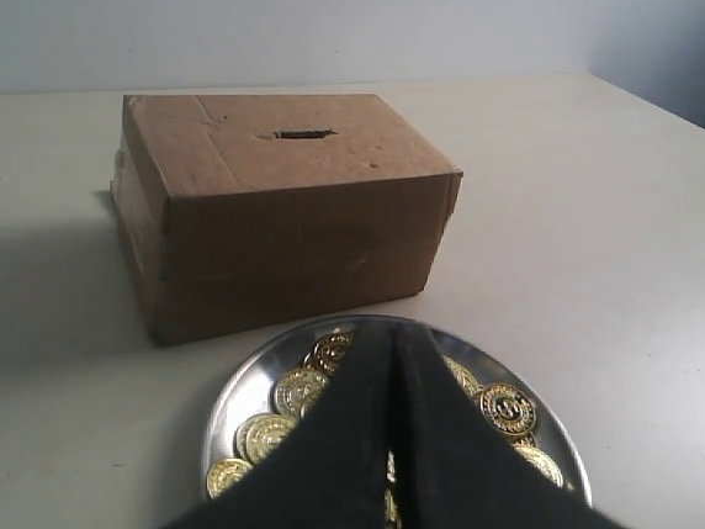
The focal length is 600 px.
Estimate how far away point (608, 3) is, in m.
1.062
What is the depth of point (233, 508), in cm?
6.0
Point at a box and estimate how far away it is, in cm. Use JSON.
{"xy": [269, 209], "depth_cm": 34.3}
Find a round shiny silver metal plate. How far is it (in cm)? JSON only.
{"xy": [244, 396], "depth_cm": 33.3}
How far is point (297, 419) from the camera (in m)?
0.330
